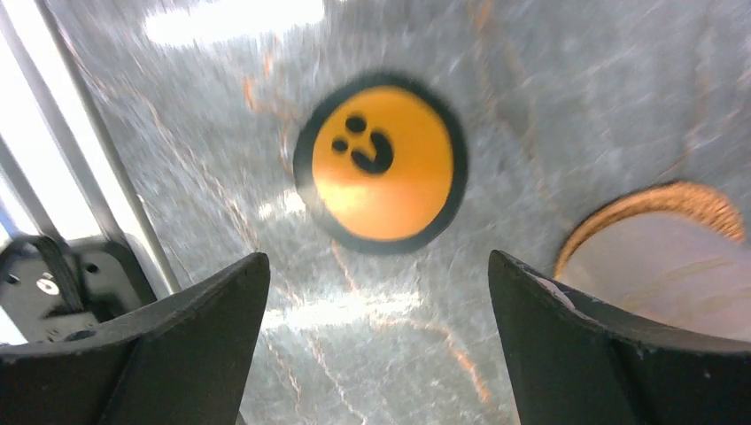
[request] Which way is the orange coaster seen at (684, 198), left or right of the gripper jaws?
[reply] right
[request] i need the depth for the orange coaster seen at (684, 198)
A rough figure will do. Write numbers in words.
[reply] nineteen centimetres
